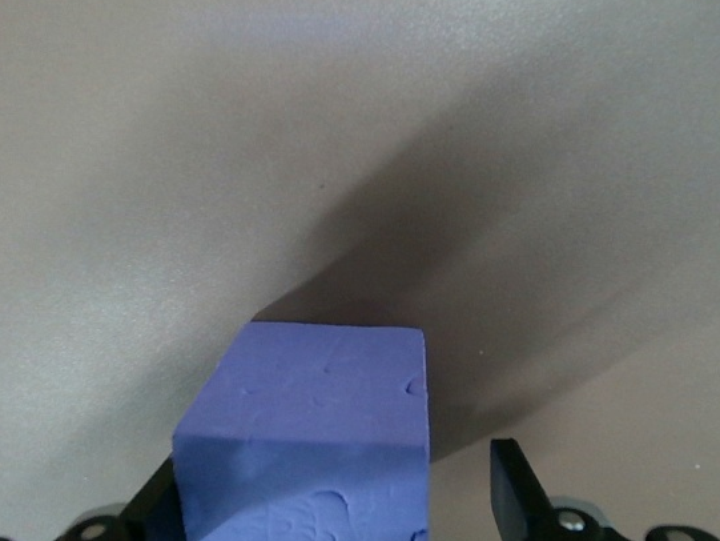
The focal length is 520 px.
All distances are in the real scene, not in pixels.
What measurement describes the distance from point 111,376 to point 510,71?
169 mm

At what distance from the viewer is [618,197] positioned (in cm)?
14.7

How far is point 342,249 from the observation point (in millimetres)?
164

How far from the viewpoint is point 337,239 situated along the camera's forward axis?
0.16 m

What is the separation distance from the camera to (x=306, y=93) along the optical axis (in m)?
0.15

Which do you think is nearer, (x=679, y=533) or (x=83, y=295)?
(x=679, y=533)

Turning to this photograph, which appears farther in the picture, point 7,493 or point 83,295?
point 7,493

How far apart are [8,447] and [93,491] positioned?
0.120 feet

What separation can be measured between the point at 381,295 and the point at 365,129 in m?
0.05

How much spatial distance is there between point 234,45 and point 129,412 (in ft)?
0.44

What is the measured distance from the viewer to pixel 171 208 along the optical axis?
165 mm

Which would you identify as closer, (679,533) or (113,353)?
(679,533)

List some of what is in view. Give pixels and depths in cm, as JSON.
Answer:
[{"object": "purple block", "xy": [312, 465], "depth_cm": 12.1}]

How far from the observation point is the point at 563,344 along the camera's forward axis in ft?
0.54

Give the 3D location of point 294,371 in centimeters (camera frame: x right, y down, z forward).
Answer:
(-1.8, 2.8, 14.7)

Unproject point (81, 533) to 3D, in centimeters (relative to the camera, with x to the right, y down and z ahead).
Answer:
(-5.6, 5.3, 10.7)

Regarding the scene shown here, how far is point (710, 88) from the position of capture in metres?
0.13

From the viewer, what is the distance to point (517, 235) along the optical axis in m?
0.15
